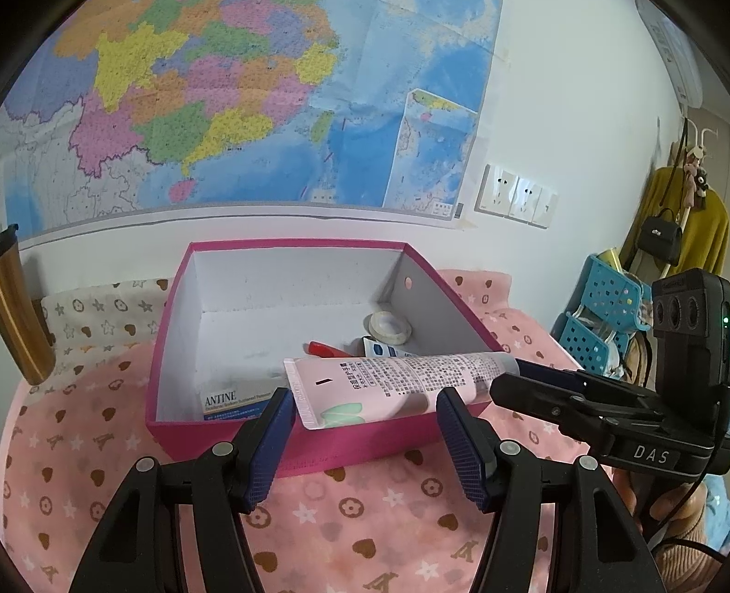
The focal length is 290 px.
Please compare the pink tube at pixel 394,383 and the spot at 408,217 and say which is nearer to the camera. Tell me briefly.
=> The pink tube at pixel 394,383 is nearer.
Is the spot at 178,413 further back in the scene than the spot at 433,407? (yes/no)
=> yes
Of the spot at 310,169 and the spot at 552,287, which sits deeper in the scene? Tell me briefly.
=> That's the spot at 552,287.
